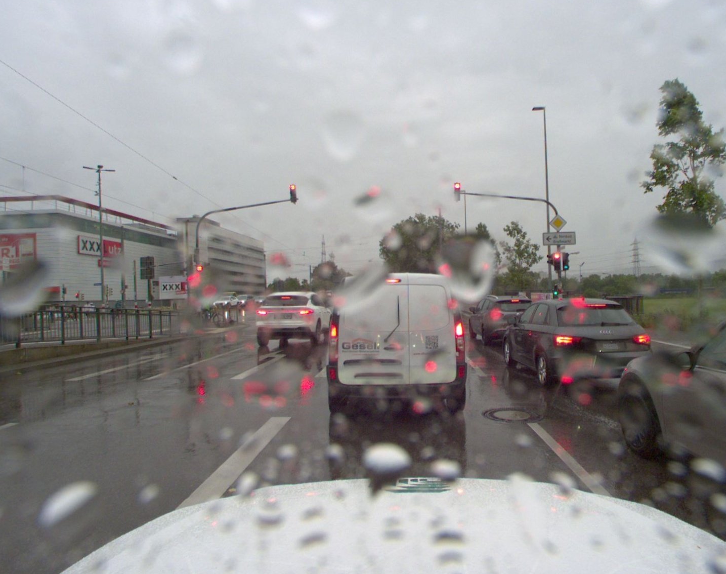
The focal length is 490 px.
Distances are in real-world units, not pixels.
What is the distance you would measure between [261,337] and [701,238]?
1470 cm

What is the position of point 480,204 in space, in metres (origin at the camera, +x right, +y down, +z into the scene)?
(5.76, -3.90, 23.14)

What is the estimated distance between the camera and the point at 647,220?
2062 centimetres

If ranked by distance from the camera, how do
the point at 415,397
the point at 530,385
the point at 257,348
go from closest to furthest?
the point at 415,397 < the point at 530,385 < the point at 257,348

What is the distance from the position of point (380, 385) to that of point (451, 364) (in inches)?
34.8

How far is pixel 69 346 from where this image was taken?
42.0ft

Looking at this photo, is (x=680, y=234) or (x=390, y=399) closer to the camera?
(x=390, y=399)

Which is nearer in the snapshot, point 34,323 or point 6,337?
point 6,337

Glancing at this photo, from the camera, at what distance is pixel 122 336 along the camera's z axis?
15.4 metres

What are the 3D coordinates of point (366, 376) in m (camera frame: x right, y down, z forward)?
(0.07, 1.06, 5.83)

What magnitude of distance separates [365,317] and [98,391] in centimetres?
1104

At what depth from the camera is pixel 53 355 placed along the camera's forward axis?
1229 cm

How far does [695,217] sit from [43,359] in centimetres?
2012

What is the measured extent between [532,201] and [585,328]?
16868 millimetres

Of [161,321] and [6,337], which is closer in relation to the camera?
[6,337]

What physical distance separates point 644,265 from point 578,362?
16993mm

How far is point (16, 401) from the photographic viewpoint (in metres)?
11.2

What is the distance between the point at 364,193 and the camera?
19.7ft

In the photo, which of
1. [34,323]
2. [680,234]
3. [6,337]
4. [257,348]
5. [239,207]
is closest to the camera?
[6,337]

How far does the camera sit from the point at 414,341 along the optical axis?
5.81m

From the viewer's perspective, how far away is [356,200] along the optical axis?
19.6 ft

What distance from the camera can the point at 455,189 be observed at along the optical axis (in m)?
22.7

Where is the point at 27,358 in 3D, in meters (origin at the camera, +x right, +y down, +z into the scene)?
(-7.29, 1.56, 11.44)
